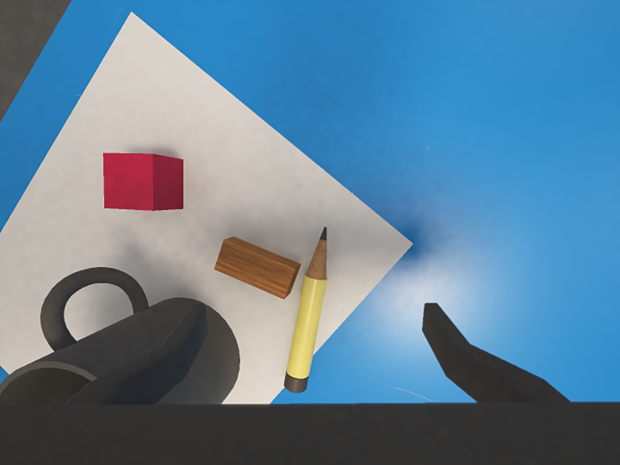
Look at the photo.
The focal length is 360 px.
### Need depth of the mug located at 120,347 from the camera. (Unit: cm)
Close to 18.5 cm.

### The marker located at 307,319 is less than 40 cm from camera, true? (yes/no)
yes

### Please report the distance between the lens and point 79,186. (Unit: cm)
I'd say 27.6 cm.

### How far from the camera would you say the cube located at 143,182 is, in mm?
It's about 226 mm away.

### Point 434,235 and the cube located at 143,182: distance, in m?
About 0.186 m, straight-line.

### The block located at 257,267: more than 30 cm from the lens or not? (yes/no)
no

